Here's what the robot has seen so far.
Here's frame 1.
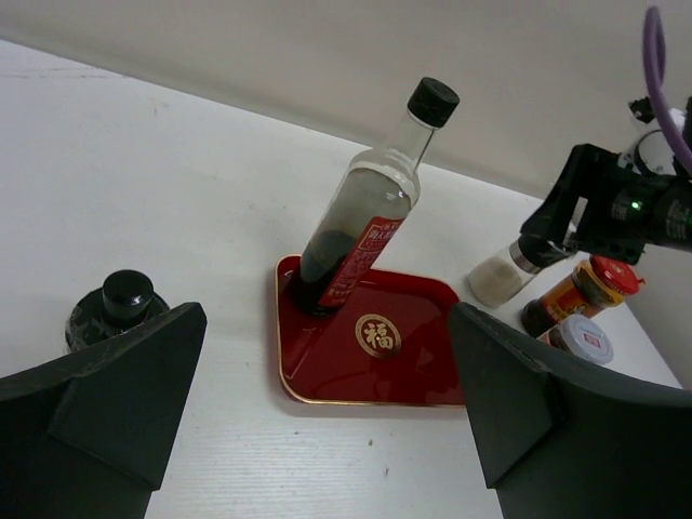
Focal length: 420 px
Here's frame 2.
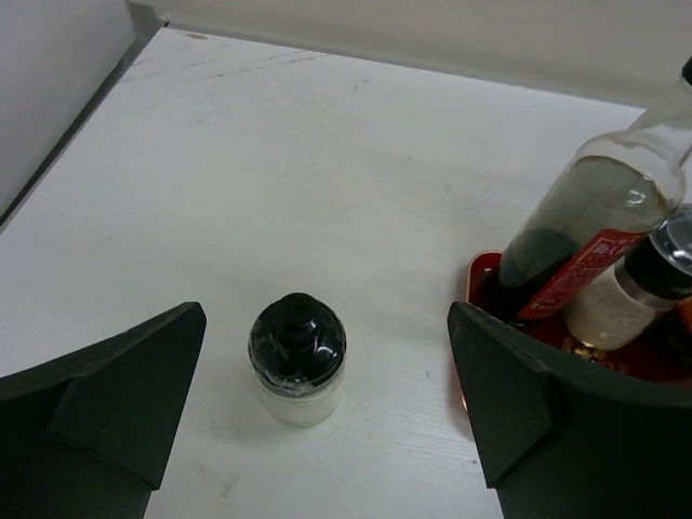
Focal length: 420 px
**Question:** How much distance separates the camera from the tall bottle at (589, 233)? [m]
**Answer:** 0.257

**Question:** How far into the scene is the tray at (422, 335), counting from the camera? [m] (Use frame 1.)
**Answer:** 0.486

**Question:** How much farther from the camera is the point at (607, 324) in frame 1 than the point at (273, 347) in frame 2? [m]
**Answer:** 0.438

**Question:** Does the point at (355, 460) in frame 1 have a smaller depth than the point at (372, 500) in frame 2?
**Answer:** nope

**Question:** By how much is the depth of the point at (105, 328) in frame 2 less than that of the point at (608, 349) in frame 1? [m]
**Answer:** 0.098

